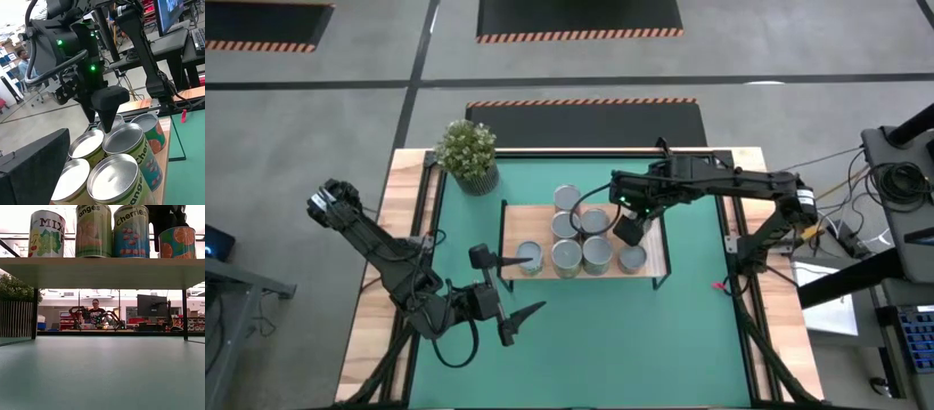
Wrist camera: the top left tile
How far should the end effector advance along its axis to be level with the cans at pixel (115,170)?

About 91 mm, forward only.

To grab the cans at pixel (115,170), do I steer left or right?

I'd say left.

